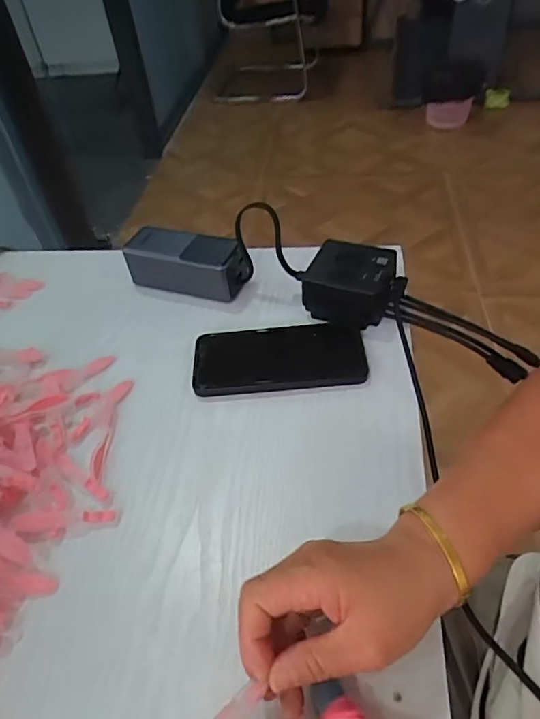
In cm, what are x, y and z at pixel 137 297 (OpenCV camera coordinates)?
(-15.1, -7.1, 58.9)

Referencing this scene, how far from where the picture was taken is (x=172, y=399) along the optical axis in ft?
1.555

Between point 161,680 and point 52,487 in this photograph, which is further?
point 52,487

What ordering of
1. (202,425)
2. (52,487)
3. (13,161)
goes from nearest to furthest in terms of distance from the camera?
(52,487) → (202,425) → (13,161)

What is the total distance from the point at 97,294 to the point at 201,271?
0.145 meters

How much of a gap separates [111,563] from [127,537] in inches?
0.82

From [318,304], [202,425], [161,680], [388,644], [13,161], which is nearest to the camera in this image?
[388,644]

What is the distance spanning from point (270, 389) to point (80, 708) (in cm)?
26.6

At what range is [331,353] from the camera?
0.488 m

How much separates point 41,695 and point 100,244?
6.145 feet

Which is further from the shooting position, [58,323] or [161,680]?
[58,323]

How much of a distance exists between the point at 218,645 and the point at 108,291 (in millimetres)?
418

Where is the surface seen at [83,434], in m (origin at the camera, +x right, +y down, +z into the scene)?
(-0.161, 0.065, 0.445)

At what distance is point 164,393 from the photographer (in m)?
0.478

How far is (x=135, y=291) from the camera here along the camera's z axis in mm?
592

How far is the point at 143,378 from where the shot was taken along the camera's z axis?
492mm

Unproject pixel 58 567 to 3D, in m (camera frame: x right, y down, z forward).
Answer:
(-0.151, 0.149, 0.368)

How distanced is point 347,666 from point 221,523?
0.142 m

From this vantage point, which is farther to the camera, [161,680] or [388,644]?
[161,680]

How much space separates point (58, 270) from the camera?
2.091 feet

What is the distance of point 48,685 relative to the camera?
1.027 feet

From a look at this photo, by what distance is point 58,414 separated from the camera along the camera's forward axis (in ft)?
1.519

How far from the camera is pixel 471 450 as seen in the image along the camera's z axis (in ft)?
1.156
